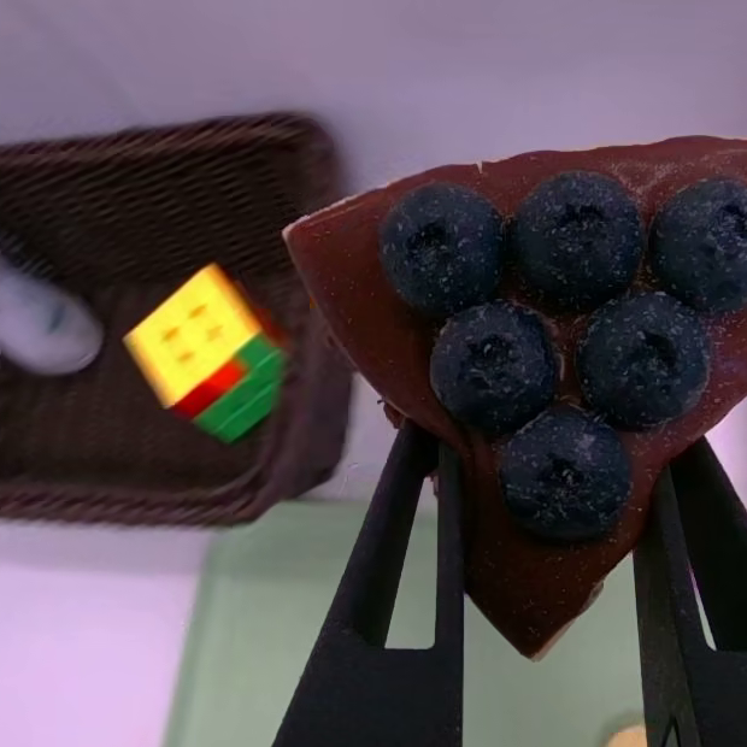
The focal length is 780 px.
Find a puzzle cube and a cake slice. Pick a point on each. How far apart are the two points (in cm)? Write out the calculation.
Puzzle cube: at (209, 359), depth ≈ 37.8 cm
Cake slice: at (568, 293), depth ≈ 8.4 cm
Difference in the image plane ≈ 13.9 cm
Depth difference = 37.8 − 8.4 = 29.4 cm
Total distance = √(difference in the image plane² + depth difference²) = √(13.9² + 29.4²) = 32.5 cm
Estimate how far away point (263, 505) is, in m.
0.314
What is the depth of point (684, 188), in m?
0.082
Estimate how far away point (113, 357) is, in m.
0.481
